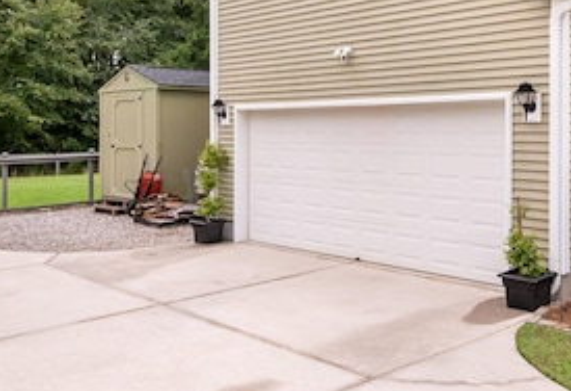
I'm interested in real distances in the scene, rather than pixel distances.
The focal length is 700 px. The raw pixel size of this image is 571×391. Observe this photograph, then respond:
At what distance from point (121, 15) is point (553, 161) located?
2335 centimetres

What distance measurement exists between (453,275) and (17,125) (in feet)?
63.2

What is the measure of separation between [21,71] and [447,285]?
66.7ft

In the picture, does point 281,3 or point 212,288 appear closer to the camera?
point 212,288

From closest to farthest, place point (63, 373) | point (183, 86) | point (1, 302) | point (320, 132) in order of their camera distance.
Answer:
point (63, 373), point (1, 302), point (320, 132), point (183, 86)

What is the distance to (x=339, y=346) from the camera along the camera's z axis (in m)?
5.55

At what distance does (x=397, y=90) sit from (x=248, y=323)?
339 centimetres

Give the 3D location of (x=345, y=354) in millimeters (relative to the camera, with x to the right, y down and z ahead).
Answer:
(428, 1140, 5352)

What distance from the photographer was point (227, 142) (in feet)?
33.7

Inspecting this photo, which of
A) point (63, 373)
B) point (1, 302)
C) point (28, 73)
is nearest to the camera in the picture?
point (63, 373)

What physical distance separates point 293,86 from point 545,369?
16.9 feet

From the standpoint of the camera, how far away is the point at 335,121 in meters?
8.96

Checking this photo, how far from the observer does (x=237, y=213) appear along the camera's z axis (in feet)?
33.3

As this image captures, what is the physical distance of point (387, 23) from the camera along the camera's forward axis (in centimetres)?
806

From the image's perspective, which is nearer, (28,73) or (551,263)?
(551,263)

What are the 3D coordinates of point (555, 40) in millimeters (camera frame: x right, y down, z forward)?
(2543, -1477, 6685)

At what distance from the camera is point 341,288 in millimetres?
7451

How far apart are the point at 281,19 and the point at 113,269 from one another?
3.93 m

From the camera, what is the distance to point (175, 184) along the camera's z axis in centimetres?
1264

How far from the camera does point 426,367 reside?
513 centimetres

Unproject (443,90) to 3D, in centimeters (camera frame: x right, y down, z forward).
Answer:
(169, -115, 762)

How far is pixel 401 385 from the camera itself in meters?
4.76

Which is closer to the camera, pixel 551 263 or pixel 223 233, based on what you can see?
pixel 551 263
